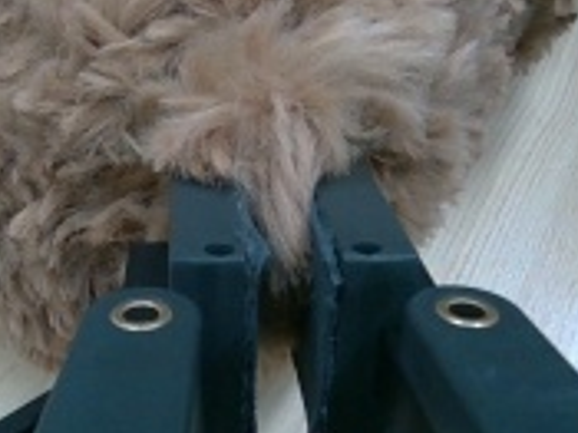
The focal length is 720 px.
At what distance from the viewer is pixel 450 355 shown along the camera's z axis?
7.0cm

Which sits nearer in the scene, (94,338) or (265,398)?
(94,338)

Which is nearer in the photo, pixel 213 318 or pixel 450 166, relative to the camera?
pixel 213 318

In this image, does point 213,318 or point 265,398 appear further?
point 265,398

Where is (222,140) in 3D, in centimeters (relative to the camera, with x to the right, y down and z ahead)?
(-0.9, -1.0, 9.7)

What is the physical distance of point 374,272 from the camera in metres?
0.080

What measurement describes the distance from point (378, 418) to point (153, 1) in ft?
0.218

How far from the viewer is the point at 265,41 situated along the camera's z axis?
0.103 m

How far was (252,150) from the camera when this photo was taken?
9.7cm

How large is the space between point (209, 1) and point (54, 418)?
68mm

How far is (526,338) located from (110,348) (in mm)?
42

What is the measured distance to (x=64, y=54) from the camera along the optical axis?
10.6 centimetres

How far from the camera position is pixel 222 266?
0.266ft

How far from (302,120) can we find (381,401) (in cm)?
3.9

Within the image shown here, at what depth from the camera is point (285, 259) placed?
0.309 ft

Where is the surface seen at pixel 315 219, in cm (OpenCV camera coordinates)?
(0.3, 0.0, 9.2)

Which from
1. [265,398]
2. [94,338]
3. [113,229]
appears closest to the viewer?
[94,338]

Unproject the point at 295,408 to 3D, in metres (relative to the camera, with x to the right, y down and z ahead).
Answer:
(0.001, 0.050, 0.186)

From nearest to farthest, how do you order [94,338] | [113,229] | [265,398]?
[94,338] < [113,229] < [265,398]

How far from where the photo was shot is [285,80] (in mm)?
101

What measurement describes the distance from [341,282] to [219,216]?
0.061ft

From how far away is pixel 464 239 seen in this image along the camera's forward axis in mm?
222

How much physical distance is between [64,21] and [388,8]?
0.048 m
